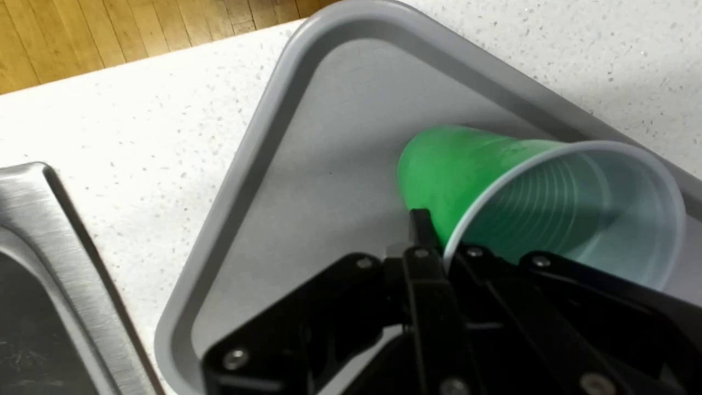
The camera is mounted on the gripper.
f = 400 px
Check: the spot at pixel [361, 119] nearer than 0.1m to camera? Nope
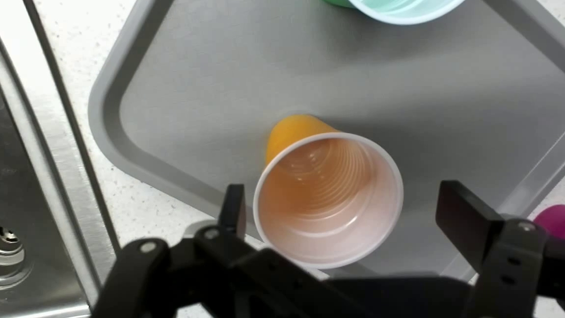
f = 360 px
Check: the spot at pixel [466, 228] nearer than 0.3m to camera? Yep
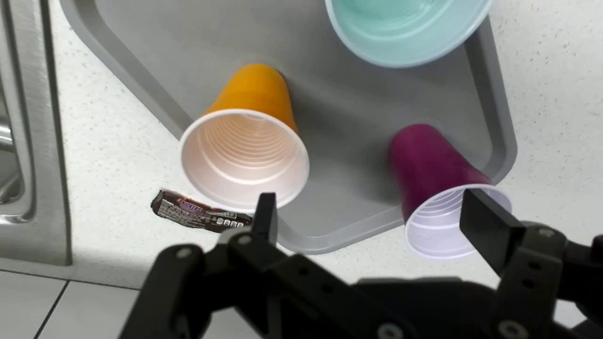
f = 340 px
Check: the spot at pixel [325, 298] nearer than 0.03m to camera? Nope
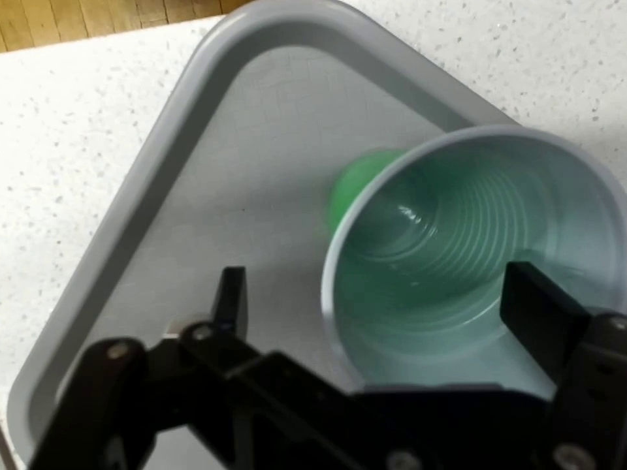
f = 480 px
Check: the spot at pixel [622, 414] nearer than 0.2m to camera? Yep
